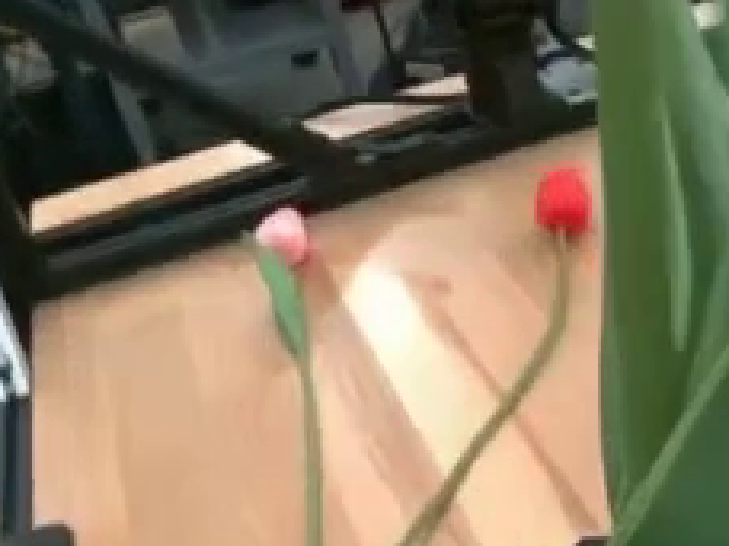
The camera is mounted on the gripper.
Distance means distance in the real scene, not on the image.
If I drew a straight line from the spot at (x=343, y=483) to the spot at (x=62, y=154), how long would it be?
100.4 in
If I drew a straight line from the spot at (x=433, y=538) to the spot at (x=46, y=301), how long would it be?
15.0 in
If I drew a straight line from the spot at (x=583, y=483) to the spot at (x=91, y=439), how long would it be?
10.6 in
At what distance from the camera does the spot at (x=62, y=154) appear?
113.7 in
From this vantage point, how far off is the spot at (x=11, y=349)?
25.2 in
